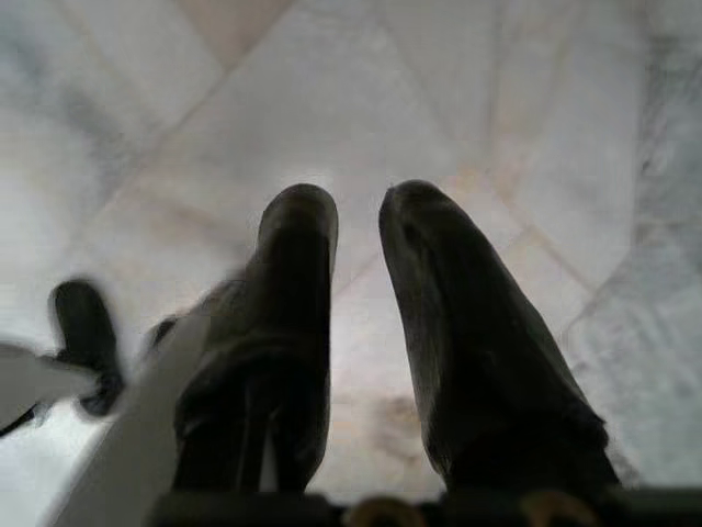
distance camera the pale marble floor @ <527, 131>
[A] 14 cm
[B] 31 cm
[C] 68 cm
[D] 147 cm
C
distance camera the surface at <527, 24>
[A] 98 cm
[B] 47 cm
[C] 68 cm
[D] 143 cm
C
distance camera the surface at <358, 381>
[A] 134 cm
[B] 271 cm
[C] 547 cm
[D] 67 cm
D
distance camera the surface at <349, 100>
[A] 65 cm
[B] 23 cm
[C] 108 cm
[D] 38 cm
A
